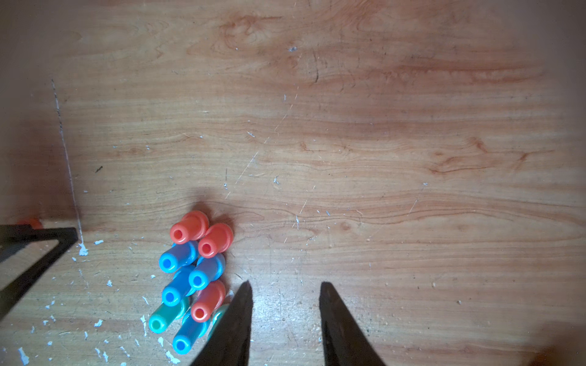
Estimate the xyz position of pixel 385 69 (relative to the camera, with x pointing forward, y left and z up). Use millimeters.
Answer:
(193, -93, 96)

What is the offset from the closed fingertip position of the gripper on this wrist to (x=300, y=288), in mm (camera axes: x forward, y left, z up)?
(112, -13, -52)

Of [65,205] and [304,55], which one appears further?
[65,205]

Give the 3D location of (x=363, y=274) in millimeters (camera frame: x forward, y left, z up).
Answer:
(202, -76, -88)

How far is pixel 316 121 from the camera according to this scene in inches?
7.84

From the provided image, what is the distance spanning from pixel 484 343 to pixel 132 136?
15.59 inches

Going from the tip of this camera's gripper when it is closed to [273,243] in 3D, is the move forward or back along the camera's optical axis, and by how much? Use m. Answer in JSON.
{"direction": "forward", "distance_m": 0.112}

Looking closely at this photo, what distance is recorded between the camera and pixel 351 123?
0.646 feet

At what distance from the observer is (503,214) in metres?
0.191

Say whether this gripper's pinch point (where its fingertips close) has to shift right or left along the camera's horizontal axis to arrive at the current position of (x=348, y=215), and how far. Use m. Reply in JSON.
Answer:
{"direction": "right", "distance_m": 0.059}

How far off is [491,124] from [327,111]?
15.0 centimetres

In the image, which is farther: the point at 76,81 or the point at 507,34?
the point at 76,81

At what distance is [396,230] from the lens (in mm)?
198

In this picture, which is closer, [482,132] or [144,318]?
[482,132]

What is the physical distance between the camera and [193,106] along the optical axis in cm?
20.7

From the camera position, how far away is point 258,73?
0.201m

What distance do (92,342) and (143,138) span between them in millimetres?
218

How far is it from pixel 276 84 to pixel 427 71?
14.1cm

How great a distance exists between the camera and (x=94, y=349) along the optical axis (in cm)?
22.5

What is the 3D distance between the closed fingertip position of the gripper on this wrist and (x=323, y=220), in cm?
11.4

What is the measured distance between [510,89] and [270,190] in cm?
23.6

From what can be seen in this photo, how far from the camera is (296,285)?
20.7 centimetres

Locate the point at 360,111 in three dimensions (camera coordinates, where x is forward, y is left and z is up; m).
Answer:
(0.196, -0.070, 0.060)

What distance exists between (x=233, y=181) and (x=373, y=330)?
0.644ft

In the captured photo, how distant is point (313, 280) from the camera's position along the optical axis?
20.6 centimetres
